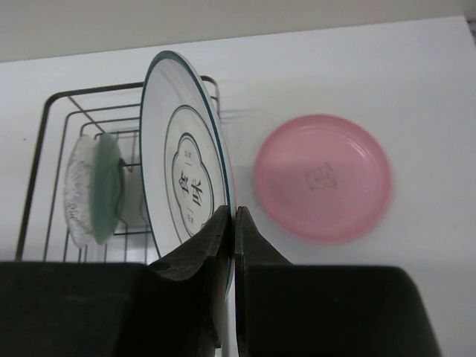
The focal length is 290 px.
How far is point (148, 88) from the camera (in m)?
0.201
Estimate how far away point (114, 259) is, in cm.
43.8
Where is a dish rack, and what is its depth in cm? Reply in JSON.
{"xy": [42, 224], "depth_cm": 47.1}
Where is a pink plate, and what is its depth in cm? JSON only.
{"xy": [323, 174], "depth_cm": 45.0}
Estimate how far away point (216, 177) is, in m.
0.169
